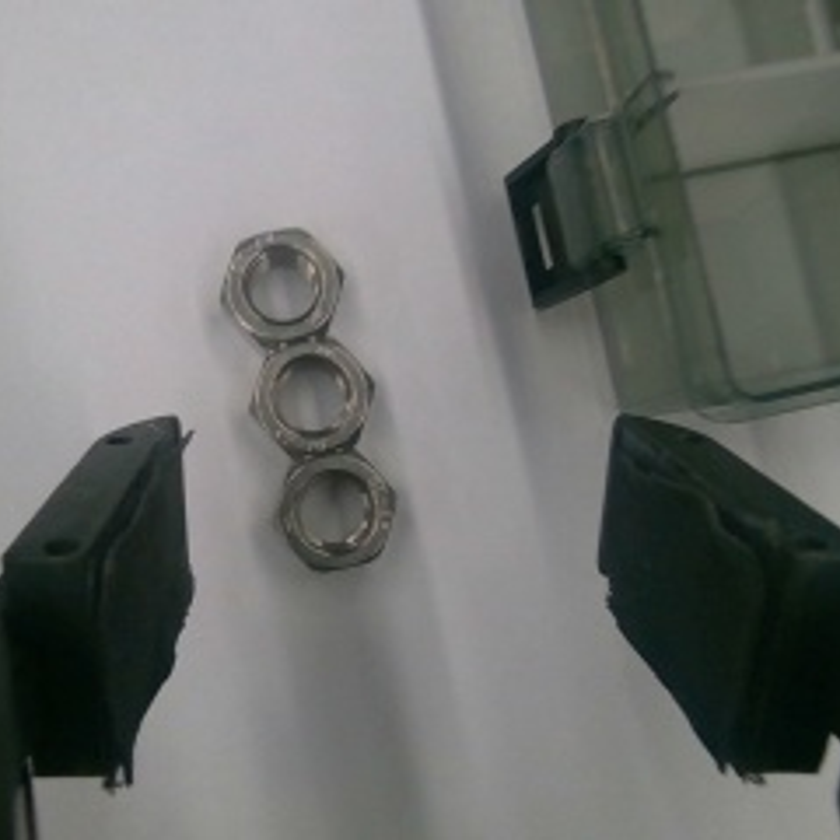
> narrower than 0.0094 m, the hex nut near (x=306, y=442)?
no
